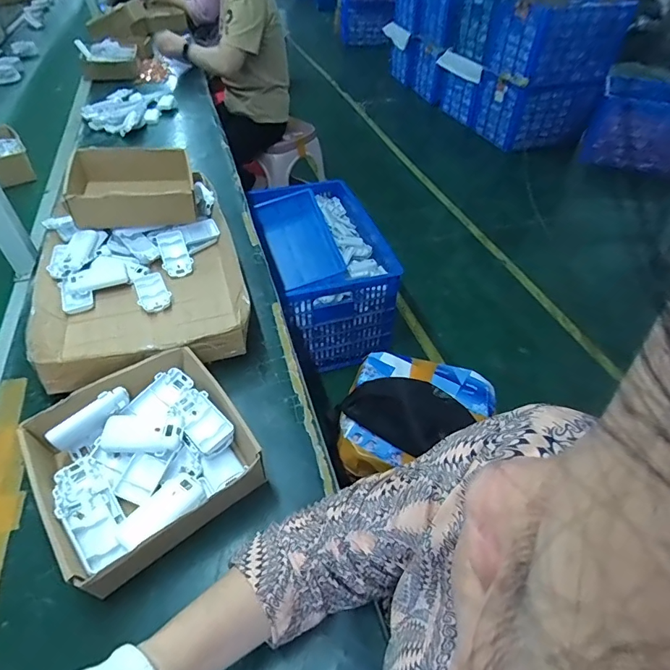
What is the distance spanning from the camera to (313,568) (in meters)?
0.373

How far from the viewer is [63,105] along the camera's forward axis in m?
1.394

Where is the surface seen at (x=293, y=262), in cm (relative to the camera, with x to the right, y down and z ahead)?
(-14.4, -25.1, 148.6)

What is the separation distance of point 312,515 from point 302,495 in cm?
11.0

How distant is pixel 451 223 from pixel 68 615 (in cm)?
218.8

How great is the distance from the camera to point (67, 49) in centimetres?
143.9

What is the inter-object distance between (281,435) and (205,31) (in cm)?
228.5

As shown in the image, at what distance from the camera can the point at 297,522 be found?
1.319 feet

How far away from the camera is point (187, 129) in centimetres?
122.8

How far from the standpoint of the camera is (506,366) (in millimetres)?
1564

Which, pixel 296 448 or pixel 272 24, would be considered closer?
pixel 296 448

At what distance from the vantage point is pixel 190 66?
1512 mm

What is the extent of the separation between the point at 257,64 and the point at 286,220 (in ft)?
1.804

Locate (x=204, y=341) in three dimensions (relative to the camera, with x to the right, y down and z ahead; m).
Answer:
(-0.178, 0.009, 0.587)

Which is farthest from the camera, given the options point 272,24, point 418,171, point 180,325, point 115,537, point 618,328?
point 418,171

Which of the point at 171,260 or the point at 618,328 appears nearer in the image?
the point at 171,260

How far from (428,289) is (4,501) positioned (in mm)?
1519

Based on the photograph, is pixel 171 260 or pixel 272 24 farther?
pixel 272 24

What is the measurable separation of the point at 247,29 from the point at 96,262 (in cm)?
110.8

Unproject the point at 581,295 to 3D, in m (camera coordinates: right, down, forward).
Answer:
(1.015, -0.163, 1.772)

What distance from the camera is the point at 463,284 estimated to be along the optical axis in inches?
70.52

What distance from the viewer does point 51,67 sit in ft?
4.604

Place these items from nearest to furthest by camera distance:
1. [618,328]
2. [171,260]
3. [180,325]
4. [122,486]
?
1. [122,486]
2. [180,325]
3. [171,260]
4. [618,328]
